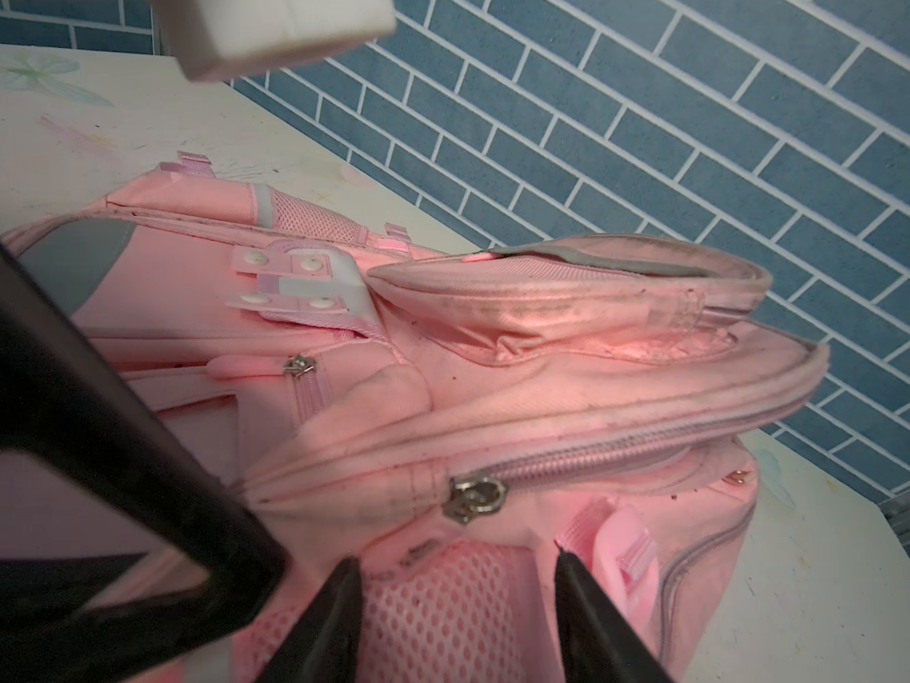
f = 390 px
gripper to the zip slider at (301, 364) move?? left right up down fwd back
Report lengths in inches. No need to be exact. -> left 2, up 0, forward 3
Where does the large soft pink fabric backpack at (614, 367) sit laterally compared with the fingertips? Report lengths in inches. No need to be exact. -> right 2
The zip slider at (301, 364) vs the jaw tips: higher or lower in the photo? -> higher
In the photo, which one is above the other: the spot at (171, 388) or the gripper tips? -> the spot at (171, 388)
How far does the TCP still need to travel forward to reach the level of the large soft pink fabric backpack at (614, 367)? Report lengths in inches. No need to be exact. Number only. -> 2
